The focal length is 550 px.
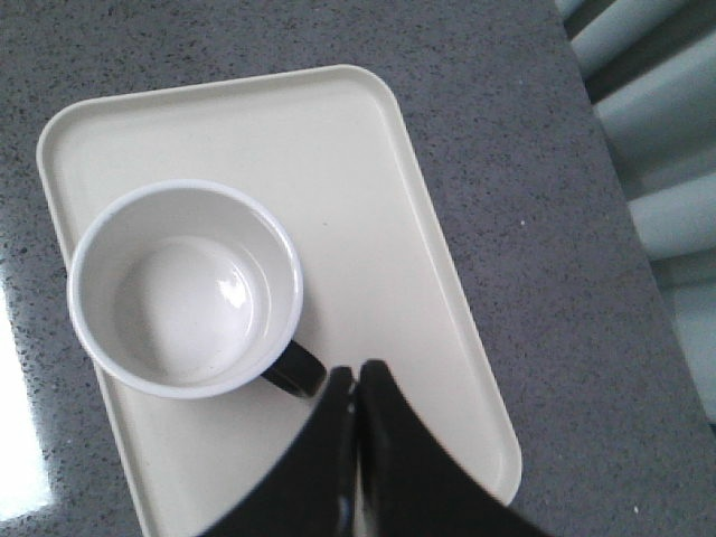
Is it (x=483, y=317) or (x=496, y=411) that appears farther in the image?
(x=483, y=317)

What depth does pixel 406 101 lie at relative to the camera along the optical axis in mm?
394

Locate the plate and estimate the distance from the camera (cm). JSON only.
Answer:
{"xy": [358, 203], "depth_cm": 36.3}

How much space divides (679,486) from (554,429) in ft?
0.377

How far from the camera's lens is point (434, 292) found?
0.367 metres

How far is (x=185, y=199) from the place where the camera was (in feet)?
0.809

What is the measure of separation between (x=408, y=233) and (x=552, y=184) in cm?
13.2

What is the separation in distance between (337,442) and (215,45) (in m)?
0.328

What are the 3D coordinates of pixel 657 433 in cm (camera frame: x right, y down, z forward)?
(22.2, 13.1, 40.8)

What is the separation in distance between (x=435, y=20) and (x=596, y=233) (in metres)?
0.203

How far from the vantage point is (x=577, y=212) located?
1.394ft

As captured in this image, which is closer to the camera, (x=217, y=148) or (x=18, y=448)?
(x=18, y=448)

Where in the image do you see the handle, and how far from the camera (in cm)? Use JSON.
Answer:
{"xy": [292, 368], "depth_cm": 25.2}

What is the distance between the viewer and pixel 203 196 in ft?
0.807

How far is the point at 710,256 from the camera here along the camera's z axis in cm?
42.1

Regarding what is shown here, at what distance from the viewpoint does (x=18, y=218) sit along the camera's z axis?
0.973ft

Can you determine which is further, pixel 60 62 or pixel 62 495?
pixel 60 62

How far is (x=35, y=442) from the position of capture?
0.917ft

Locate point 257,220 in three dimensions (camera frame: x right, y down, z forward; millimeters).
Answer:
(-44, -16, 249)
